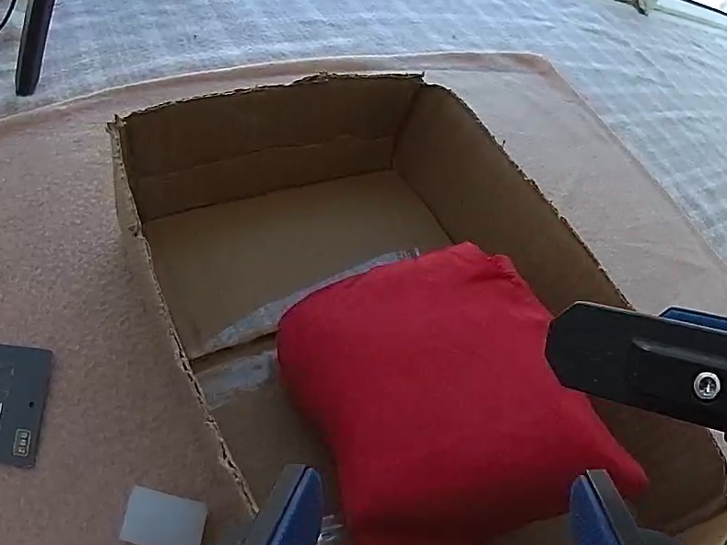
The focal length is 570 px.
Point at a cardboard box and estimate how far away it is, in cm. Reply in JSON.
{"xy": [246, 196], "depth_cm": 26.6}
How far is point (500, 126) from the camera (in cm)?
39.7
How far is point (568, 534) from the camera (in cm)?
23.7
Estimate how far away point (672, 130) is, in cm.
53.7
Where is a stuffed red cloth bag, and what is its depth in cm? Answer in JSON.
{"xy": [420, 370], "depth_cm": 19.4}
